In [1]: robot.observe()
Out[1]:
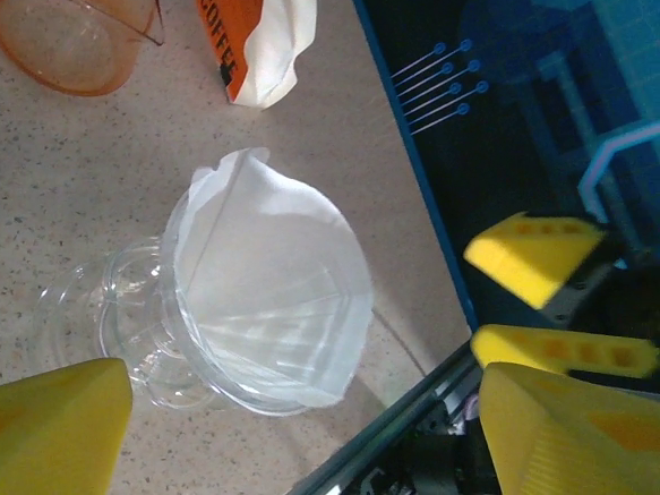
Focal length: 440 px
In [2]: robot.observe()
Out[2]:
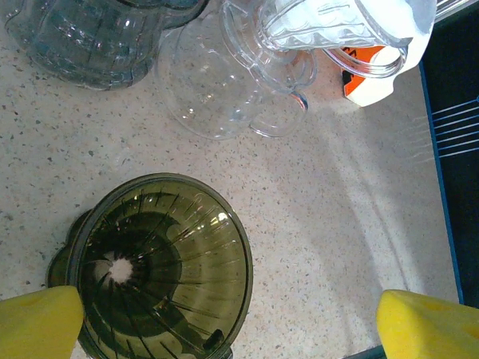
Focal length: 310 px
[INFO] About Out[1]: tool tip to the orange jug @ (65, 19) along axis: 31.7 centimeters.
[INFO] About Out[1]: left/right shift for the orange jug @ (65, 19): Left 19.4 centimeters.
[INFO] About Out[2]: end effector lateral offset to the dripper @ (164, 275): Left 4.4 centimeters.
